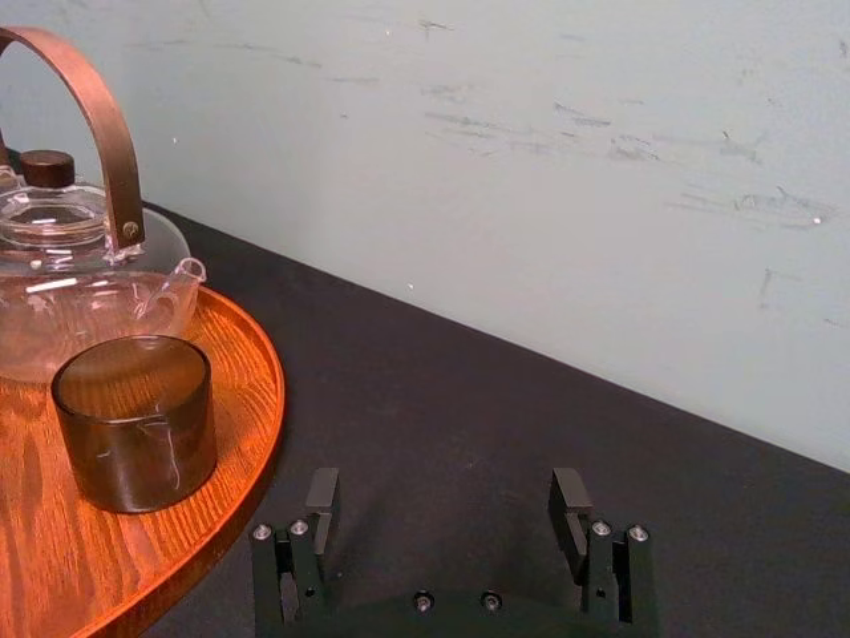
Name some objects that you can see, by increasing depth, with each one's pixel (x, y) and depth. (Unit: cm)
1. round wooden tray: [69, 566], 21.7 cm
2. brown glass cup: [134, 414], 28.2 cm
3. clear glass teapot: [83, 265], 28.7 cm

